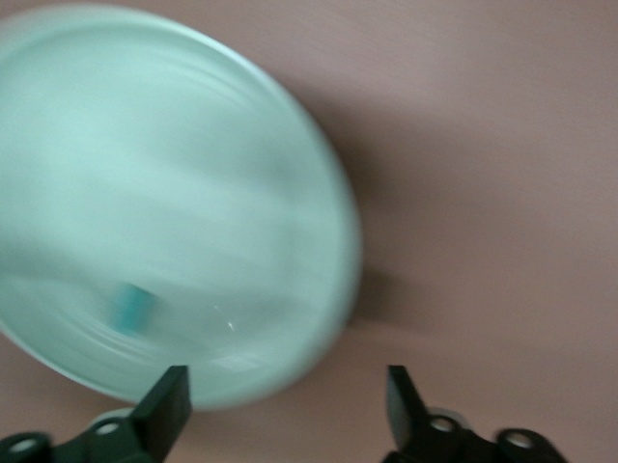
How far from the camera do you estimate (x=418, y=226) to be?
19.3 centimetres

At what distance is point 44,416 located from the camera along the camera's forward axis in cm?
26.1

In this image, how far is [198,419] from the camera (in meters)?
0.253

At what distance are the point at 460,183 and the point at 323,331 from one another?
0.100 meters

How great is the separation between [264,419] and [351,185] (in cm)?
16.8

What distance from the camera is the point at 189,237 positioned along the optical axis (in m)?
0.197

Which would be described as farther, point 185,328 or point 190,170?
point 185,328

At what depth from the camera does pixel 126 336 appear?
0.222 meters

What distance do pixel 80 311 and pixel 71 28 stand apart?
0.150 metres

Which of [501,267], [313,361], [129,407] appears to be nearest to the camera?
[501,267]

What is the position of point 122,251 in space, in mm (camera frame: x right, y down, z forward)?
(-103, 8, 202)

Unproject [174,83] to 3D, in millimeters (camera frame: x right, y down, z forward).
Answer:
(-61, -68, 165)

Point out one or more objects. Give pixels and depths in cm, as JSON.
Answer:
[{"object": "small teal letter", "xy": [132, 307], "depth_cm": 21.2}]

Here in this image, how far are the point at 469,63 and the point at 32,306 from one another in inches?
10.16

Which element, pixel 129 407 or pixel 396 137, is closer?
pixel 396 137

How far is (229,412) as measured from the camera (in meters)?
0.249

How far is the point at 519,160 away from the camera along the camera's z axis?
0.178m

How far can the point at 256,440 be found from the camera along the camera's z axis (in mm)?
257
